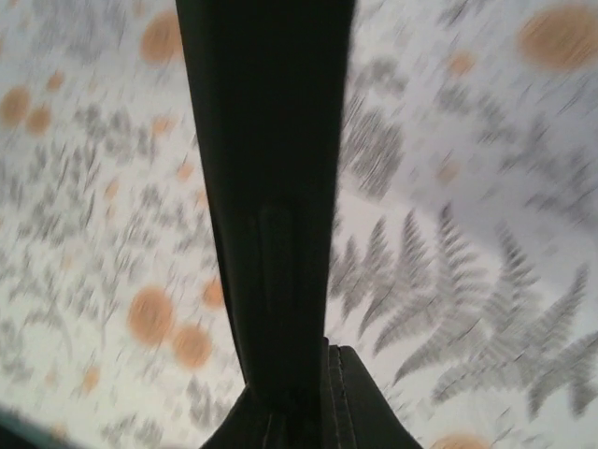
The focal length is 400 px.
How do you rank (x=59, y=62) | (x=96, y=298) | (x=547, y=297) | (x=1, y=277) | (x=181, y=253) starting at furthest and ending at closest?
(x=59, y=62) > (x=1, y=277) > (x=96, y=298) > (x=181, y=253) > (x=547, y=297)

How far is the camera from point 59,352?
0.31 m

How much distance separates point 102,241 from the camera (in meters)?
0.31

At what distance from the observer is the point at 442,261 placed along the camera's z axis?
0.719 feet

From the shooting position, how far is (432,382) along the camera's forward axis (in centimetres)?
21.0

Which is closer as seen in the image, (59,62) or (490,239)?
(490,239)

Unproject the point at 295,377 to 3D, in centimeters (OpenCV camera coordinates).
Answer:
(-0.1, 2.6, 6.9)

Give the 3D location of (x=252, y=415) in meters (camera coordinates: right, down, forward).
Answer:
(-0.007, 0.030, 0.062)

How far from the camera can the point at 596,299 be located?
7.52 inches

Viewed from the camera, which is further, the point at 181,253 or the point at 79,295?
the point at 79,295

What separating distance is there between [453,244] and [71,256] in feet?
0.93

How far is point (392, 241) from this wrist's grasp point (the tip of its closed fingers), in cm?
14.7

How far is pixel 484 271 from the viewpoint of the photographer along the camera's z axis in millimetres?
211

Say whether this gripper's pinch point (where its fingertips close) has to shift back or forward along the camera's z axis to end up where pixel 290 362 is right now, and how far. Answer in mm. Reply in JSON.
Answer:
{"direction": "back", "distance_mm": 28}

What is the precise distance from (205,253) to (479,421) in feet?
0.62

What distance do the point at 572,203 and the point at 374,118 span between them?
0.386 ft

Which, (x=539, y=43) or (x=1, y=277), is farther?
(x=1, y=277)

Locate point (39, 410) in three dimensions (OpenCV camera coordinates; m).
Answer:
(-0.197, 0.141, 0.302)

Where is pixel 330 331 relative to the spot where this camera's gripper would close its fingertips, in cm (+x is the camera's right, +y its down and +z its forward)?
(1.5, 2.8, 14.0)

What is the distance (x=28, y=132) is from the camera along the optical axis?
0.36 meters

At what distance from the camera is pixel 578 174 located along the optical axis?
203mm

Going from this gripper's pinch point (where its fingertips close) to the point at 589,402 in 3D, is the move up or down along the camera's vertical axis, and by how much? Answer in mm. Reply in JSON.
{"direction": "down", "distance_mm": 49}

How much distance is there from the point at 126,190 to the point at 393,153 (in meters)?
0.20

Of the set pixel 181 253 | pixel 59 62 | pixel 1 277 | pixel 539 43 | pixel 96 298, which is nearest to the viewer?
pixel 539 43

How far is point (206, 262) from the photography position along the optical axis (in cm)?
27.3

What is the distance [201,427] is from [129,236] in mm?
144

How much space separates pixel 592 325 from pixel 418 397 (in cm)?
9.2
